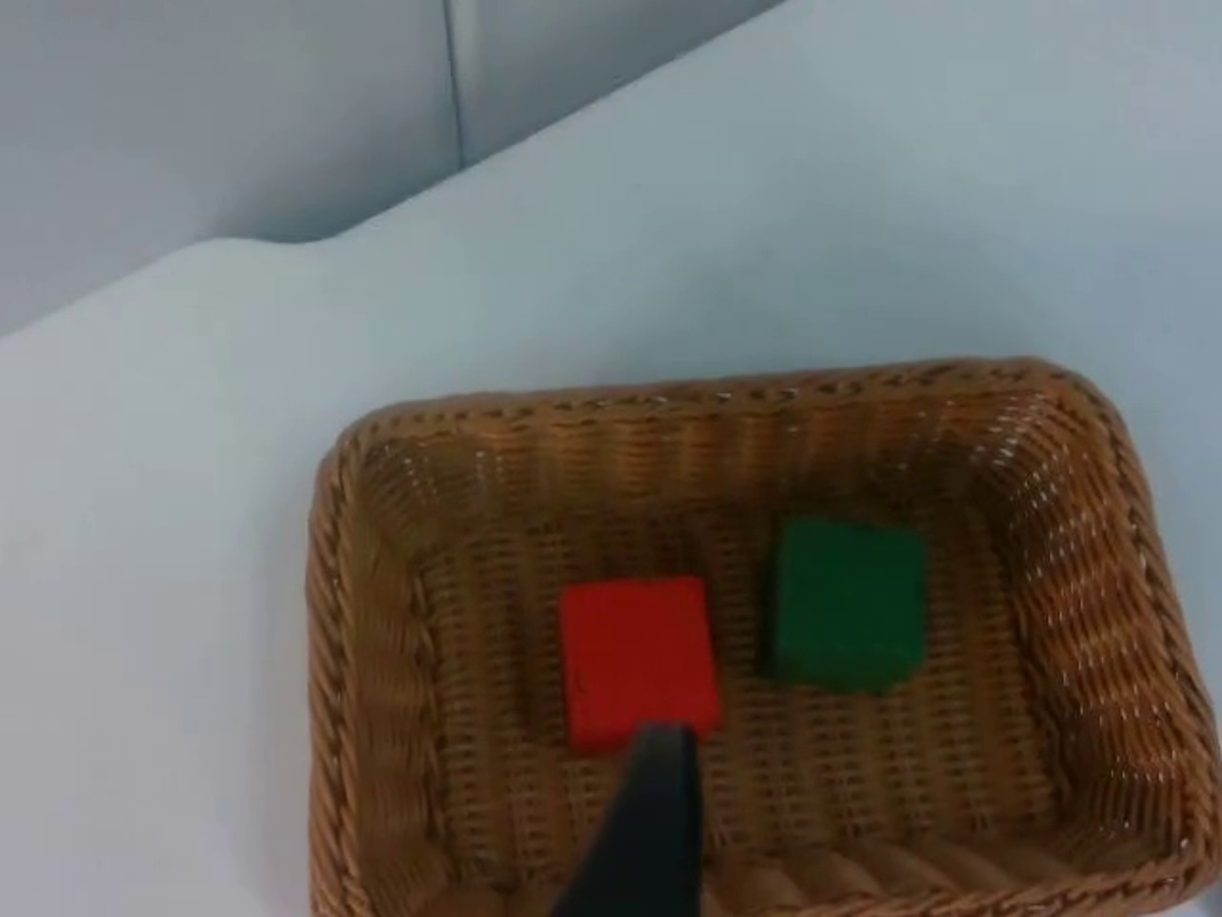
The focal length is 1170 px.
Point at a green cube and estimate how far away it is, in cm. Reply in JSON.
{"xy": [850, 600], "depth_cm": 39.9}
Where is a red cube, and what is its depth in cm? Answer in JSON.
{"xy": [640, 658], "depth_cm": 38.6}
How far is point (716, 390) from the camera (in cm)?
42.4
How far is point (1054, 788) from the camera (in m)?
0.430
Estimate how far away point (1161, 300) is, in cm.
52.8
